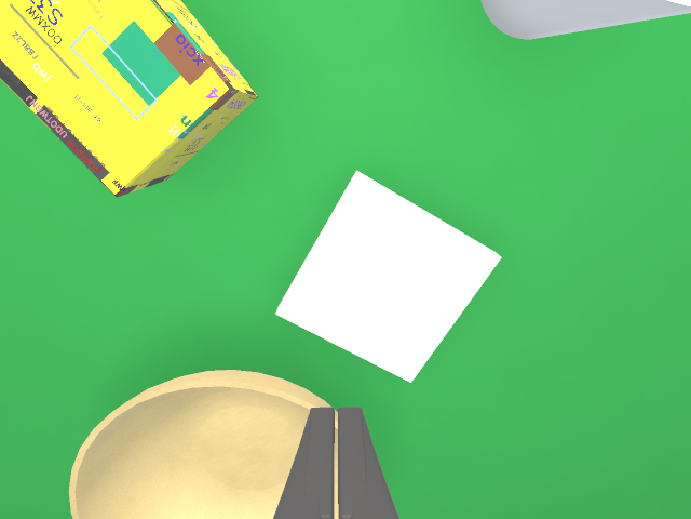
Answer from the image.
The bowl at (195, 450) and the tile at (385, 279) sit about 15.5 cm from each other.
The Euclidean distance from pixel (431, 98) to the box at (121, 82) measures 12.8 cm.
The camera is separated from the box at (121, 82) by 14.7 cm.
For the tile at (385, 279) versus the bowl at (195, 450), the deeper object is the bowl.
